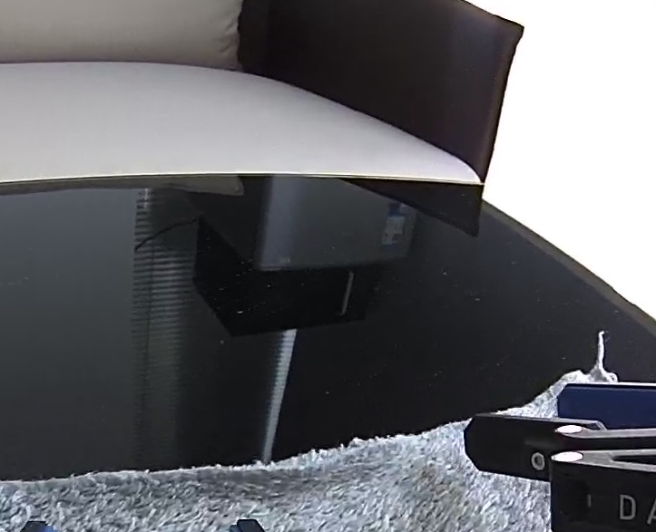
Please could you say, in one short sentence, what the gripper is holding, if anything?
No object can be seen held in the gripper.
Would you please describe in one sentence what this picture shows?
A glossy black table with a fluffy grey towel on its near side stands in front of a pale-cushioned sofa with a dark arm, with black and blue robot parts at the lower right.
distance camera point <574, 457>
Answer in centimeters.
15.0 centimeters
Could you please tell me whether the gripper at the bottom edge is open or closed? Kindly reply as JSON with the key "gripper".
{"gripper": "open"}
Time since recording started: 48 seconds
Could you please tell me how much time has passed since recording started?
48 seconds
